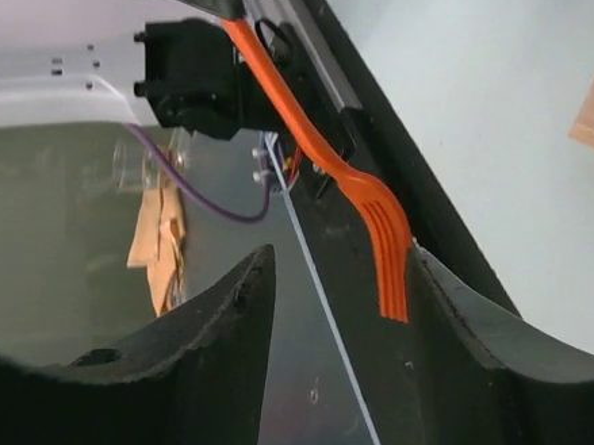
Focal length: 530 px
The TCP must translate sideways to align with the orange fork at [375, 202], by 11 mm right.
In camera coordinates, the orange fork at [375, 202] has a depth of 167 mm.
